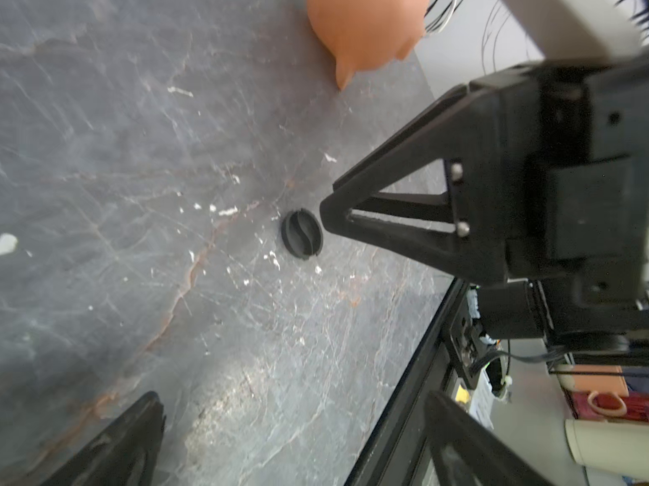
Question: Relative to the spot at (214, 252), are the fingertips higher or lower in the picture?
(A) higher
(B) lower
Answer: B

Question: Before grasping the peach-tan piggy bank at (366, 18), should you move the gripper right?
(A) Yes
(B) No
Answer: A

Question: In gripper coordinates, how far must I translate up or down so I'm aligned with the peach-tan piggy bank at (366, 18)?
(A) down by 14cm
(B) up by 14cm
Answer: B

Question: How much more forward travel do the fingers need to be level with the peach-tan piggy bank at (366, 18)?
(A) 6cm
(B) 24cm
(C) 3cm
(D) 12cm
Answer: B

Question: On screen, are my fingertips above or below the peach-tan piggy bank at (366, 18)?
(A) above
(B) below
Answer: B

